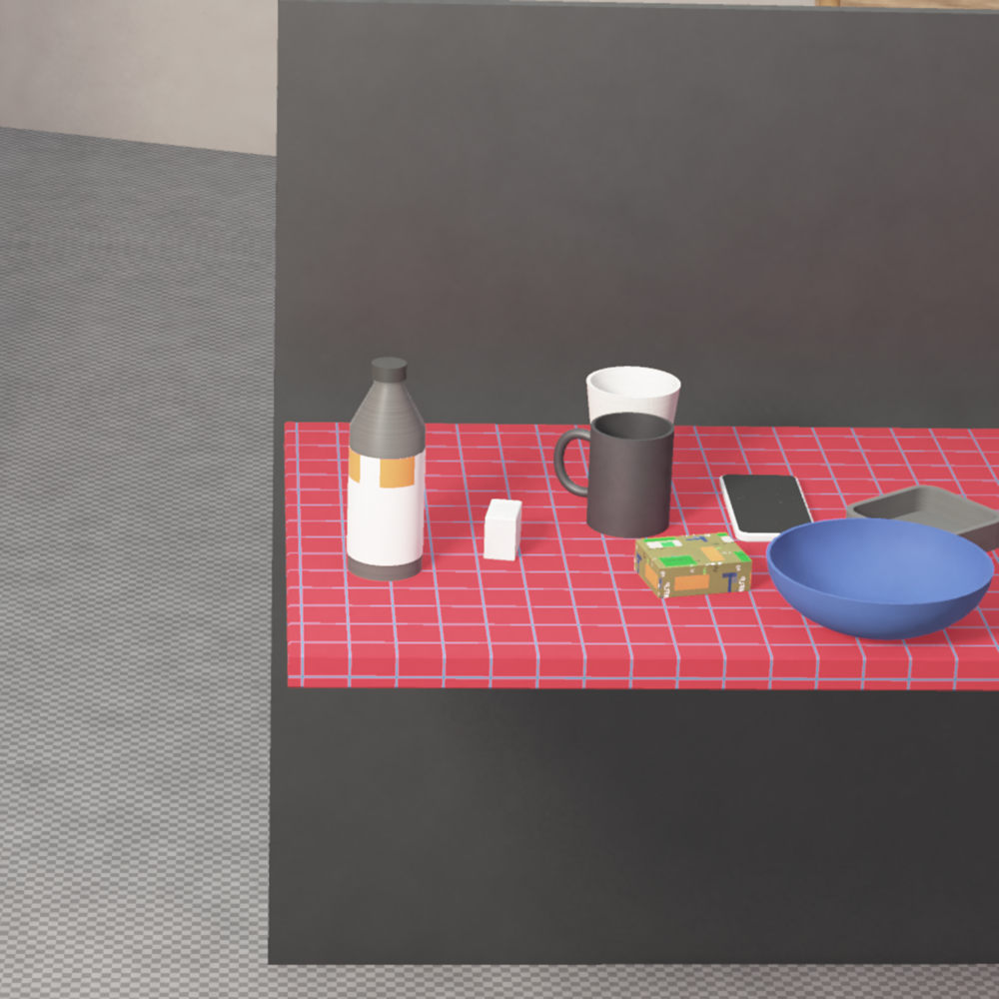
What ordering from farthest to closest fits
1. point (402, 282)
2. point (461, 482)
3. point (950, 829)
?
point (950, 829)
point (402, 282)
point (461, 482)

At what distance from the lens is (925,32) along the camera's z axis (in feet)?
10.981

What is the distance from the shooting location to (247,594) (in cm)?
461.1

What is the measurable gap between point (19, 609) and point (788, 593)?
74.49 inches

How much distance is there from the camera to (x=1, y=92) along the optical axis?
6726 millimetres

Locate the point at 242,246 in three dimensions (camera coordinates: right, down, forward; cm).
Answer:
(-45.3, -44.6, 607.1)

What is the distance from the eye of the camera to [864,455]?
10.801 feet

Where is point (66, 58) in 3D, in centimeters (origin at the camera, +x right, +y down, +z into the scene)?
(-83.7, -85.2, 666.5)

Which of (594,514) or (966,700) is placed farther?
(966,700)

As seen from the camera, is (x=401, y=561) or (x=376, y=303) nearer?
(x=401, y=561)

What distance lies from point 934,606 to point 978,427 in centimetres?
71.1

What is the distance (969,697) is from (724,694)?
0.258 meters

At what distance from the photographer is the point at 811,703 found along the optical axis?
3.602 m

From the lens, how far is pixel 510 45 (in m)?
3.325

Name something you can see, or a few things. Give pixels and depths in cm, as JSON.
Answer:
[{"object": "box", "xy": [692, 565], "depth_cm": 294.3}, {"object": "mug", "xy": [623, 473], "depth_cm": 305.1}]

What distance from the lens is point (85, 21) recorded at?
6628 millimetres

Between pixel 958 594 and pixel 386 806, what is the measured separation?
88.8 cm

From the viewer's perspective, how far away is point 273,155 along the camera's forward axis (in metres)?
6.622
